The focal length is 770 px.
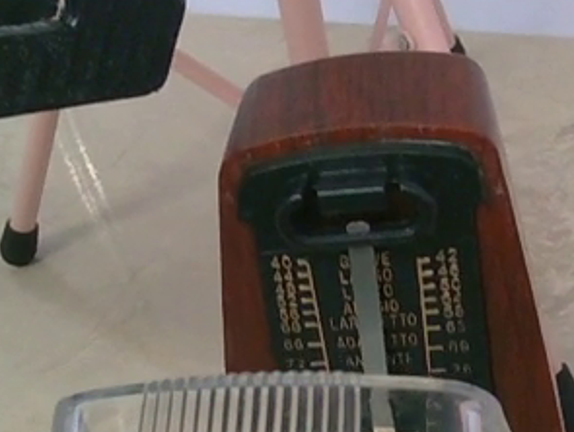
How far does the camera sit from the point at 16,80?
0.095 metres

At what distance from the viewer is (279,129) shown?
10.3 cm

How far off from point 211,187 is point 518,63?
0.234 metres

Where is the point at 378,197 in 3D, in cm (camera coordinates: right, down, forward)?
(1.2, -0.2, 10.0)

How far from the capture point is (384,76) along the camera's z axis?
109 millimetres

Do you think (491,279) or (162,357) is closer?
(491,279)

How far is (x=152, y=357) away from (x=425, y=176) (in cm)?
28.4

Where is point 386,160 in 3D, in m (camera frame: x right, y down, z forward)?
(0.013, -0.007, 0.098)

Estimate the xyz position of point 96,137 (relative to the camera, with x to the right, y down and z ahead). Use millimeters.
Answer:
(-133, -54, 553)

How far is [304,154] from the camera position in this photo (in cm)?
10.0

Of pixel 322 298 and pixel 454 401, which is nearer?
pixel 454 401

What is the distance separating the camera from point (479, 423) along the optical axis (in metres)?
0.066

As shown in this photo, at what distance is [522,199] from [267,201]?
33.0 centimetres

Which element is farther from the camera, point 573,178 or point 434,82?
point 573,178

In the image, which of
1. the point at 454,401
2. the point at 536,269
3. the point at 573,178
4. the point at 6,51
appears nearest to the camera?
the point at 454,401

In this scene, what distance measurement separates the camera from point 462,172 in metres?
0.098

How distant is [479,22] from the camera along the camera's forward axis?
0.583 m

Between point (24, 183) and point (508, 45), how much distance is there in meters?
0.350

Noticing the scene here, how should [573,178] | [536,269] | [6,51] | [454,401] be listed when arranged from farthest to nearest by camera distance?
1. [573,178]
2. [536,269]
3. [6,51]
4. [454,401]

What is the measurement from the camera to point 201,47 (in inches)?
25.62

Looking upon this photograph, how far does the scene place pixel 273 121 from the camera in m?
0.106

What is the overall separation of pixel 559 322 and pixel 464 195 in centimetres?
25.6

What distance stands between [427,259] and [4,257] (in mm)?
378
